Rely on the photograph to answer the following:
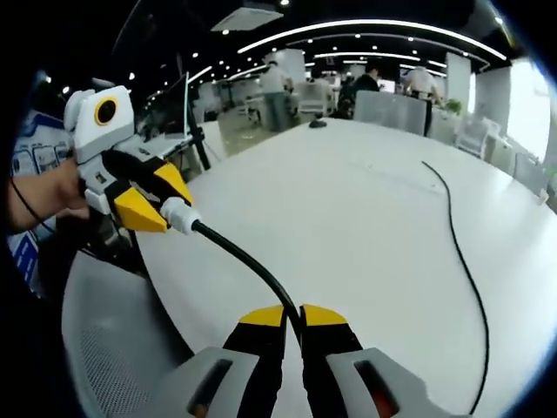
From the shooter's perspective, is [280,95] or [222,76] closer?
[280,95]

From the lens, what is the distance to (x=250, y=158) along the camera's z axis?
64.9cm

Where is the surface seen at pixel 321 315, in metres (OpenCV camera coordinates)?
(0.018, 0.052, 0.085)

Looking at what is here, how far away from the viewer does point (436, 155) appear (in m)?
0.544

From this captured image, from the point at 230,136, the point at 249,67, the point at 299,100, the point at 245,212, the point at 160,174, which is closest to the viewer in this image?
the point at 160,174

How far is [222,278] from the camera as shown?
0.278 metres

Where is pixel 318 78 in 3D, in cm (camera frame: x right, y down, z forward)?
(53.2, -234.5, 245.2)

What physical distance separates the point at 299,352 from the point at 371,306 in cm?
11.1

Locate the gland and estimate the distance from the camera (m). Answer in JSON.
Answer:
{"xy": [177, 214], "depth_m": 0.110}

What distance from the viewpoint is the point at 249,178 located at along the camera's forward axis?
524mm

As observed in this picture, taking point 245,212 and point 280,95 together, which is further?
point 280,95

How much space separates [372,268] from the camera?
0.254 meters

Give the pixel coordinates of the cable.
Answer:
(245, 259)

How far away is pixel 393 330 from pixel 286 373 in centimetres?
14.4

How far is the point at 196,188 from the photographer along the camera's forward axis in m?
0.536

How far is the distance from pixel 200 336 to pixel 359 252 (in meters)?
0.278

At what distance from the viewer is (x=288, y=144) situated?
0.725 metres

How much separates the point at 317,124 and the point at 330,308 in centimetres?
90.0

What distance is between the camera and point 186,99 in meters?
0.452
